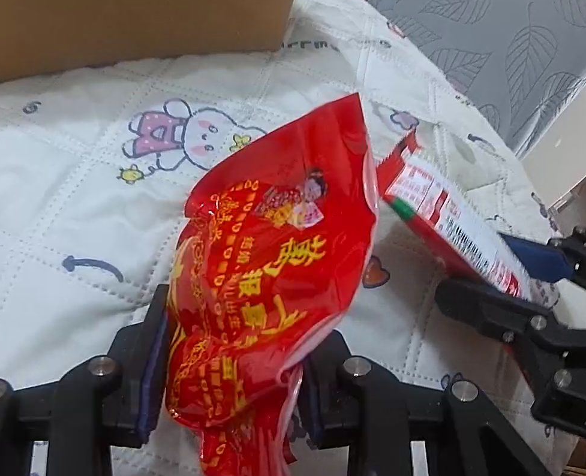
viewer distance to the point at column 343, row 426: 7.1 centimetres
real distance the point at column 343, row 426 to the point at column 237, row 471: 3.5 centimetres
distance the point at column 216, row 141 to the point at column 346, row 78: 11.4 centimetres
proximity winner the point at column 36, row 15 vs the point at column 114, row 398: the point at column 114, row 398
